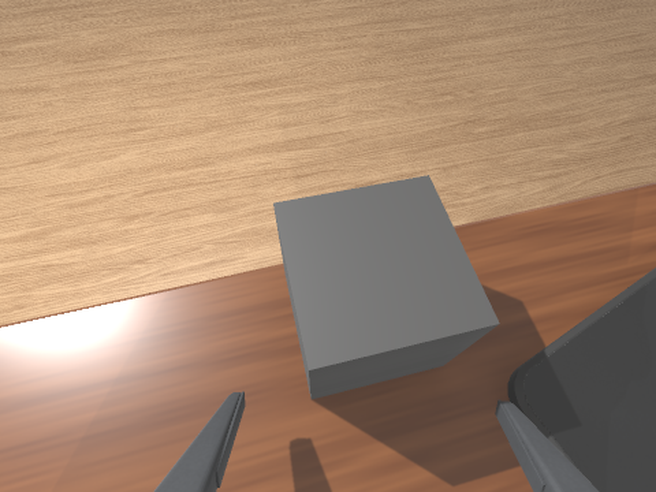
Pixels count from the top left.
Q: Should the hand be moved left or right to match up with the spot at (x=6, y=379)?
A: left
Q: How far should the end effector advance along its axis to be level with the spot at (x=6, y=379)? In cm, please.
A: 1.4 cm
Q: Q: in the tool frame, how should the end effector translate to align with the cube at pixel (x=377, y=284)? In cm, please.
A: right: 0.1 cm, up: 3.4 cm
